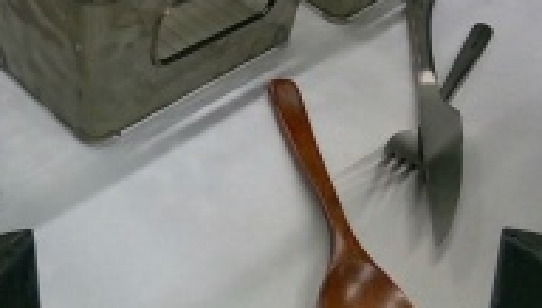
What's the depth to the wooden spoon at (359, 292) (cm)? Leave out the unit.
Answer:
23.5
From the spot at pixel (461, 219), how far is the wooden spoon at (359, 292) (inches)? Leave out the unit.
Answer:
3.5
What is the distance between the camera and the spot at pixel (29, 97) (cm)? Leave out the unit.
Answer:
29.2
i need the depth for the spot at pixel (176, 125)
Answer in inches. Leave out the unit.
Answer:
11.8
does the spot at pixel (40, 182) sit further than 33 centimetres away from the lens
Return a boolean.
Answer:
False
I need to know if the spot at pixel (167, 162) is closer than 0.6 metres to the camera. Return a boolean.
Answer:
True
